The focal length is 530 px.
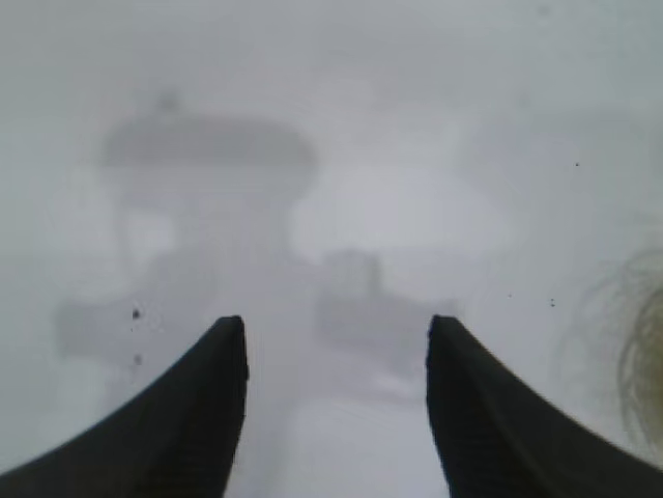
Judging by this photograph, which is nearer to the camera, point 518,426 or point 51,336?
point 518,426

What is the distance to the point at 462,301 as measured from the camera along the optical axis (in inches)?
12.04

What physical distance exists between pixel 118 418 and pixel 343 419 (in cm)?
23.1

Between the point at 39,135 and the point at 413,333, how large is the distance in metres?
0.251

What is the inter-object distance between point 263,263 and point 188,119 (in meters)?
0.100

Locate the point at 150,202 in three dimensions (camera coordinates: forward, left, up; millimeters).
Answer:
(318, 111, 19)

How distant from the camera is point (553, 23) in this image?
337 millimetres

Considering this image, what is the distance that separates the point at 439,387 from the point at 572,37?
0.298 m

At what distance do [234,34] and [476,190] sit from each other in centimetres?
17.7

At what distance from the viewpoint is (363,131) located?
325 mm

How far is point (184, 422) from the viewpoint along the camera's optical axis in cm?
7.9

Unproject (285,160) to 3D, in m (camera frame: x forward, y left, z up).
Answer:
(0.322, 0.032, 0.045)

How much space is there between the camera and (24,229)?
0.315 m

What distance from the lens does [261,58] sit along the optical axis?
0.333m

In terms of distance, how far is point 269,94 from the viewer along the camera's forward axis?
1.080 ft

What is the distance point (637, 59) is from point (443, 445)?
31.3 centimetres

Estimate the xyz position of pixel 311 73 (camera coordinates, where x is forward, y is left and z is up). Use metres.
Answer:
(0.331, 0.017, 0.100)

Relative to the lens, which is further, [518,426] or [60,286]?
[60,286]

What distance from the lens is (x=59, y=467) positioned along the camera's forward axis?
0.216 feet

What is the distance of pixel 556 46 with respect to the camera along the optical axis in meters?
0.334
